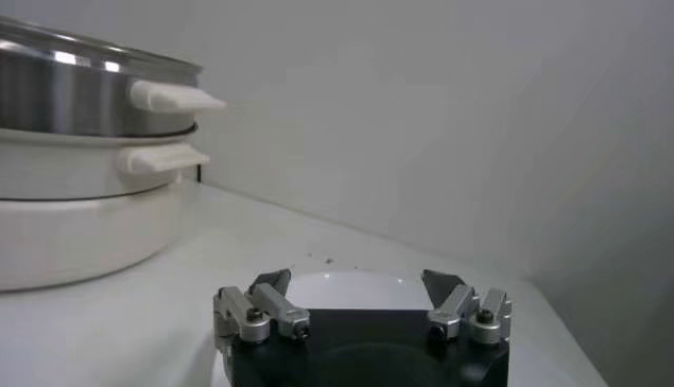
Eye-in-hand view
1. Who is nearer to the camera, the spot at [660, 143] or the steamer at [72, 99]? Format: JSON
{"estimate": "steamer at [72, 99]"}
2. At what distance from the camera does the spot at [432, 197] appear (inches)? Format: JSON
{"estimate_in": 23.2}
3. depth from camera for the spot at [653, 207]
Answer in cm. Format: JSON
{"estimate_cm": 51.2}
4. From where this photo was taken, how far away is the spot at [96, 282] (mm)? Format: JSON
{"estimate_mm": 346}
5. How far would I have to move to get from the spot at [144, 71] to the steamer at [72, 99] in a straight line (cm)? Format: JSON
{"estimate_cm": 6.1}
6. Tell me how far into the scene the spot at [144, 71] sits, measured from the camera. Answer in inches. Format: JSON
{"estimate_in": 12.1}
